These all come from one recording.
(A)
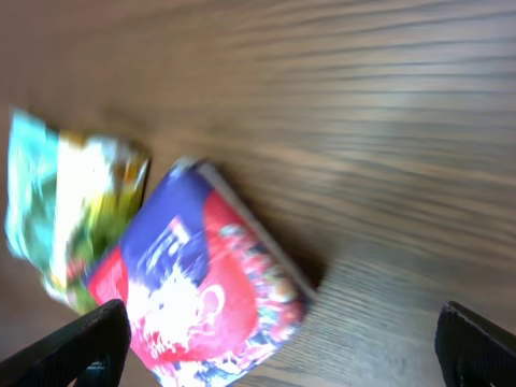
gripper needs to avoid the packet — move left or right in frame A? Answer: right
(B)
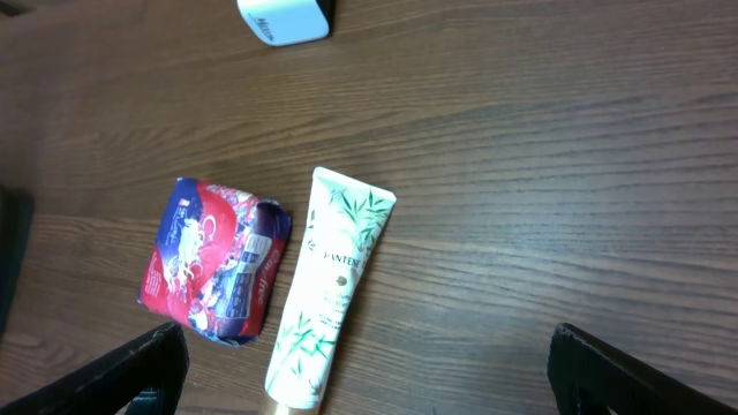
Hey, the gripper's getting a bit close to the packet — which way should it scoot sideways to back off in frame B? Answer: right
